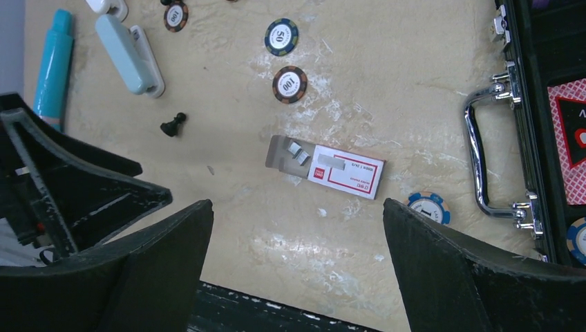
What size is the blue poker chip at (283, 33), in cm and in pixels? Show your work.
Actual size ≈ 3.9 cm
Opposite edges: (273, 54), (290, 20)
Size in the image = √((290 - 273)² + (54 - 20)²) = 38 px
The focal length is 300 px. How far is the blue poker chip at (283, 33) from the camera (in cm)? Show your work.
Depth = focal length · actual size / size in the image = 300 · 3.9 / 38 = 30.8 cm
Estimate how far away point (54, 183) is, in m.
0.20
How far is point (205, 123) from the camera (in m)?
0.37
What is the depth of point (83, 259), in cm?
7.5
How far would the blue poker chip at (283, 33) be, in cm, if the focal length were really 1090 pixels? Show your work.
Depth = focal length · actual size / size in the image = 1090 · 3.9 / 38 = 111.9 cm
